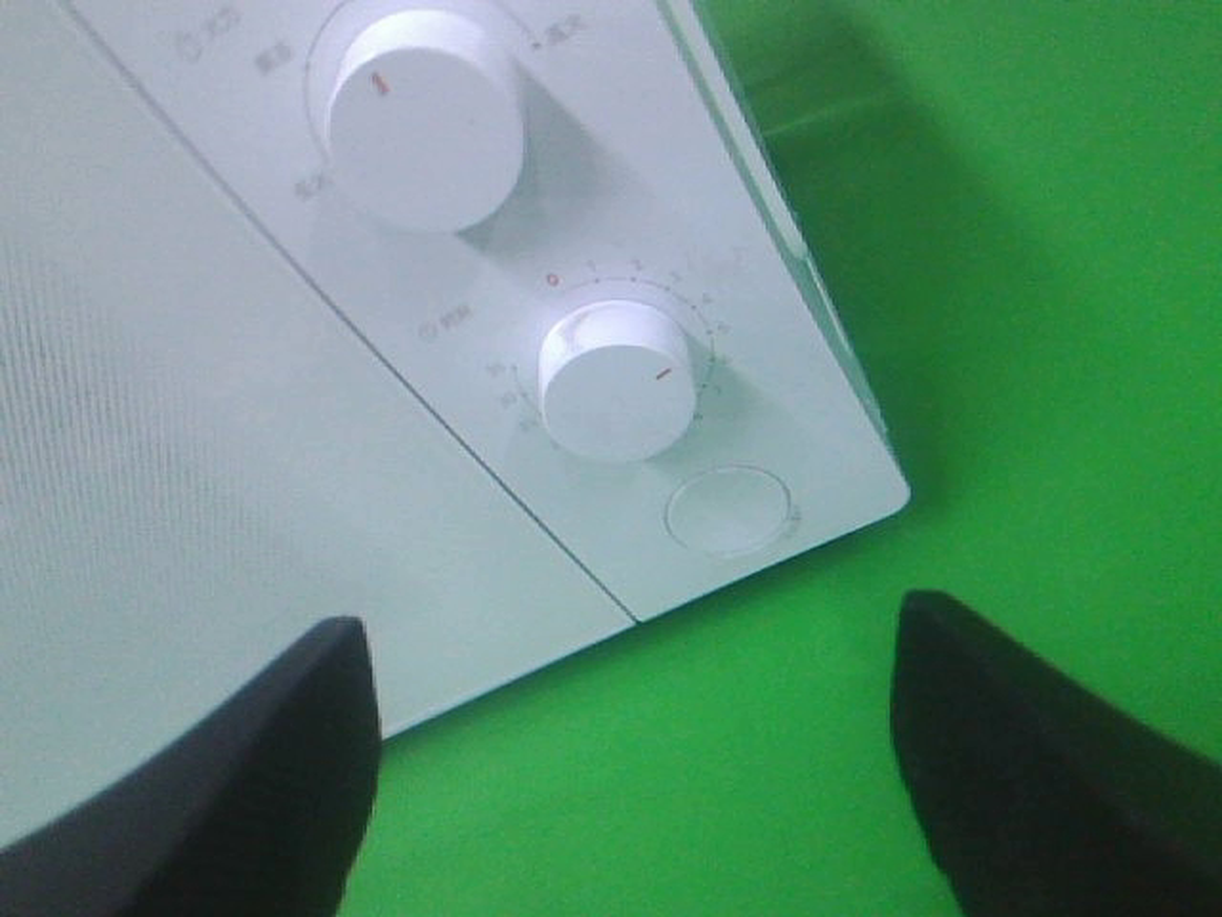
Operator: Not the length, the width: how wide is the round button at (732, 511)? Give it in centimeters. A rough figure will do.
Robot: about 4 cm
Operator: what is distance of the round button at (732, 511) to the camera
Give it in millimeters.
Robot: about 267 mm
